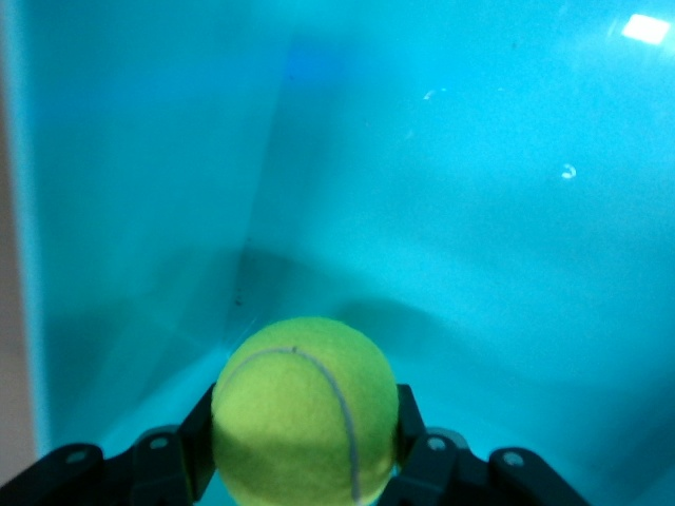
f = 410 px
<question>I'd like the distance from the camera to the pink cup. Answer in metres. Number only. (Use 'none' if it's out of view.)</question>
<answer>none</answer>
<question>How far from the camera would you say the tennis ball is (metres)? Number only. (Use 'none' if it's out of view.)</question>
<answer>0.109</answer>
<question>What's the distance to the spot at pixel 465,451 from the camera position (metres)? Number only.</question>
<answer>0.117</answer>
